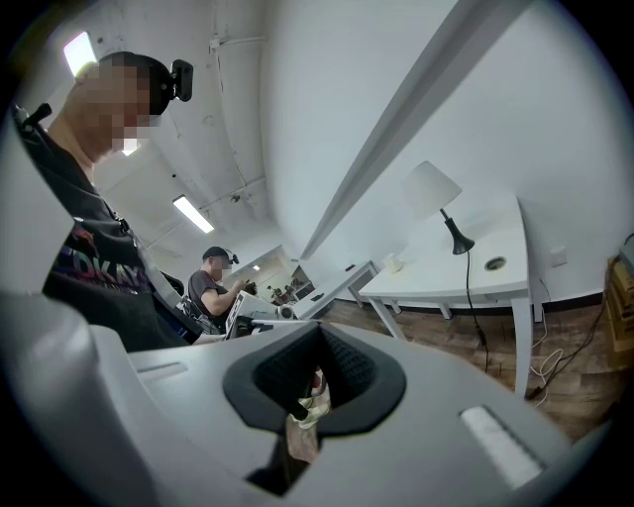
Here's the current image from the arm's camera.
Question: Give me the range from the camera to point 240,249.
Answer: 369 cm, roughly.

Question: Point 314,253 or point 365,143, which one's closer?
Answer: Point 365,143 is closer to the camera.

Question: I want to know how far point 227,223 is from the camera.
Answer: Somewhere near 334 cm.

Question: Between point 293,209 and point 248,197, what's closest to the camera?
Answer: The closer one is point 293,209.

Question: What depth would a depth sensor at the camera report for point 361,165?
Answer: Around 100 cm.

